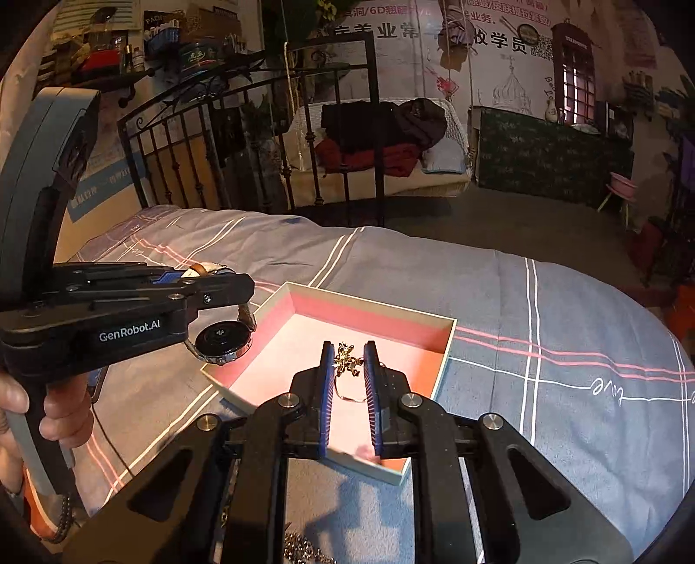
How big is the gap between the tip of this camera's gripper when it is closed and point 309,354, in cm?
16.6

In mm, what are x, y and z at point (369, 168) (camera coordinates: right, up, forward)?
(123, 606, 1370)

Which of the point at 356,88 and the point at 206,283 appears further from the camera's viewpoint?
the point at 356,88

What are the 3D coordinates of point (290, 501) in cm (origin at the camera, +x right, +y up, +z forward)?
(-4.4, -17.4, 15.2)

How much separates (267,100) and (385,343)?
2.460 m

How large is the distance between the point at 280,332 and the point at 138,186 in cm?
140.1

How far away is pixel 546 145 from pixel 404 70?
1.449 metres

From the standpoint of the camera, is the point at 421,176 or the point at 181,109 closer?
the point at 181,109

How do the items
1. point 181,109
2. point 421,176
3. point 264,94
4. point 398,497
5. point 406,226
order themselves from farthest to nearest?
point 264,94, point 406,226, point 421,176, point 181,109, point 398,497

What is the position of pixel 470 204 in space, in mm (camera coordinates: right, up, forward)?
(921, 558, 1785)

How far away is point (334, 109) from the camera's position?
55.16 inches

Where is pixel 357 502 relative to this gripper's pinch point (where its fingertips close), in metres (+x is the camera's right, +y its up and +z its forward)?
(0.007, -0.133, 0.022)

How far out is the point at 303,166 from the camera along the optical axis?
4.561ft

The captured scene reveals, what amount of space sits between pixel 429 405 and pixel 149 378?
34.2 cm

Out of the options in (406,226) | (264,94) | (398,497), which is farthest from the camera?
(264,94)

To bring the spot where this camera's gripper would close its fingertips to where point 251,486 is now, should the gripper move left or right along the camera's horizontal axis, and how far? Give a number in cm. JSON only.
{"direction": "left", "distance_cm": 2.1}

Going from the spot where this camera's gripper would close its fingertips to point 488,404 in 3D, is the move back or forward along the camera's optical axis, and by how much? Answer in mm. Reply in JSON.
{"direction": "forward", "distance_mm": 75}

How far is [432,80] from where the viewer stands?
186.8 cm

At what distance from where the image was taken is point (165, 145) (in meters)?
0.921

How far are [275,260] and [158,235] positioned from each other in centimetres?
43.9

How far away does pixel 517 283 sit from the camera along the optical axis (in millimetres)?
327

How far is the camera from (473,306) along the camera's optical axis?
1.013 ft

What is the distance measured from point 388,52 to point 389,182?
1.673 m

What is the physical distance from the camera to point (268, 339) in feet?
0.993

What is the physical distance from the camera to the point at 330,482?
6.58 inches

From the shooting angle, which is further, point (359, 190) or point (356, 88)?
point (356, 88)

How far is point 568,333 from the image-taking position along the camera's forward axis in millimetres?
241
